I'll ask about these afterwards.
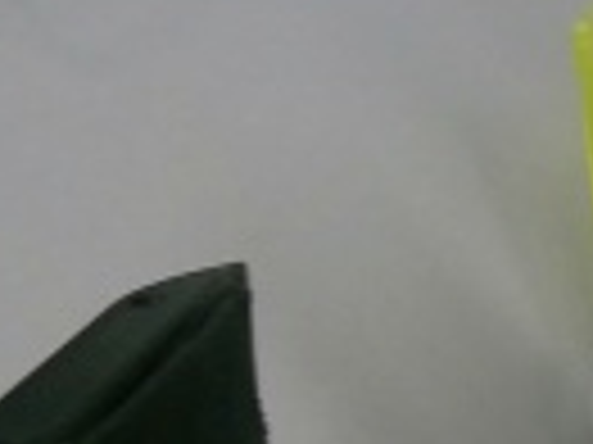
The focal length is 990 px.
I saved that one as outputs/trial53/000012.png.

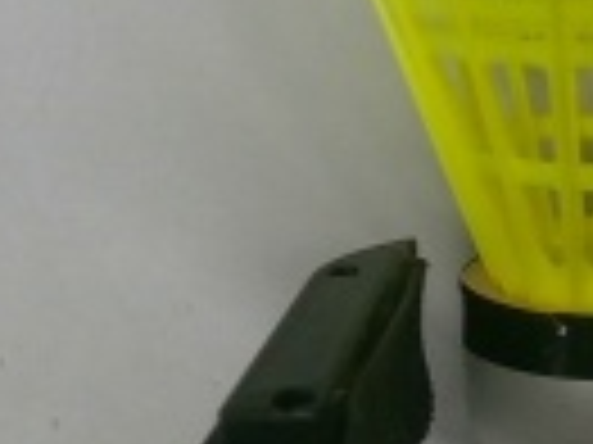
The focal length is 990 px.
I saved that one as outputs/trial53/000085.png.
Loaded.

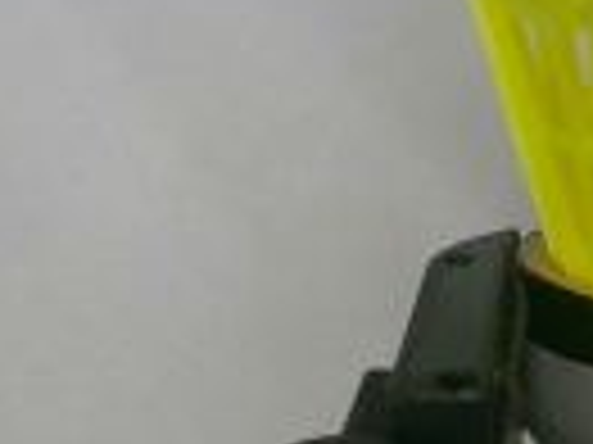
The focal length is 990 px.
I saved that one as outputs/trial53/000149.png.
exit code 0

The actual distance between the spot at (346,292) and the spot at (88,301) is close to 0.048 m.
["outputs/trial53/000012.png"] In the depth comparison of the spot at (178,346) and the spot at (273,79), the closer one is the spot at (178,346).
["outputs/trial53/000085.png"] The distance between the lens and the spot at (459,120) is 0.082 m.
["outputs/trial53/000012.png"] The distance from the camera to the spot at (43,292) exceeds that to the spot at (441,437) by 0.035 m.
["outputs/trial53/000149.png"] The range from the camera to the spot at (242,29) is 0.192 m.
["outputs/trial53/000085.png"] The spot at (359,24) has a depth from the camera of 0.119 m.
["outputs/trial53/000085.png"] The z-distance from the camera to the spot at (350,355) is 0.075 m.
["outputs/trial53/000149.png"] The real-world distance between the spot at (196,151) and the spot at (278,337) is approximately 0.038 m.
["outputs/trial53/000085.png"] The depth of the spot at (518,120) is 0.078 m.
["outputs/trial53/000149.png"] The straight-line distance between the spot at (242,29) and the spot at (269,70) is 0.009 m.
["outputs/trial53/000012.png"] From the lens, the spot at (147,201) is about 0.234 m away.
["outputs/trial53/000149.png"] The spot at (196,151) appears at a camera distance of 0.193 m.
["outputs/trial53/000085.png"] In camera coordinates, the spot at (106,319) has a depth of 0.128 m.
